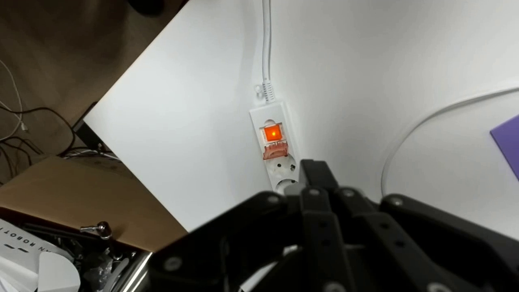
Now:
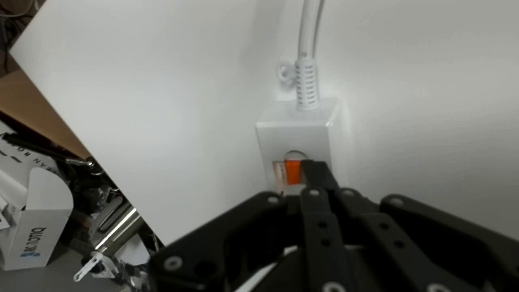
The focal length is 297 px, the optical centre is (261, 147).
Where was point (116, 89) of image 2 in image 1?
[156, 123]
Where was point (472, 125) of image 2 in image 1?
[330, 89]
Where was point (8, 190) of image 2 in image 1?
[19, 278]
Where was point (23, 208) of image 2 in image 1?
[36, 290]
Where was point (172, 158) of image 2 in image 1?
[193, 158]
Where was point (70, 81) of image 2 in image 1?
[125, 127]
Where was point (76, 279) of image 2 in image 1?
out of view
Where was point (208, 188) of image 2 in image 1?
[217, 170]
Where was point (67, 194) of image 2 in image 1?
[74, 272]
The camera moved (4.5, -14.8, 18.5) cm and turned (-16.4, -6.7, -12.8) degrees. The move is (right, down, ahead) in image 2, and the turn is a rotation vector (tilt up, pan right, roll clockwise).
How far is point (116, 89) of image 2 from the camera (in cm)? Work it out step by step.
Match in image 1: (156, 123)
Lens distortion: small
Corrected for the turn = (156, 123) rotated by (16.4, 6.7, 12.8) degrees = (205, 15)
Shift in x = 205 - 116 = 89 px
Pixels from centre = 205 - 261 = -56 px
Depth = (focal length * move right - pixels from centre * move ahead) / shift = (297 * 4.5 - (-56) * 18.5) / 89 = (1336.5 - (-1036)) / 89 = 2372.5 / 89 = 26.7 cm
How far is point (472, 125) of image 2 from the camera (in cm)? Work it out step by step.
Match in image 1: (330, 89)
Lens distortion: small
Corrected for the turn = (330, 89) rotated by (16.4, 6.7, 12.8) degrees = (400, 13)
Shift in y = 13 - 125 = -112 px
Pixels from centre = 13 - 147 = -134 px
Depth = (focal length * move down - pixels from centre * move ahead) / shift = (297 * (-14.8) - (-134) * 18.5) / (-112) = (-4395.6 - (-2479)) / (-112) = -1916.6 / (-112) = 17.1 cm
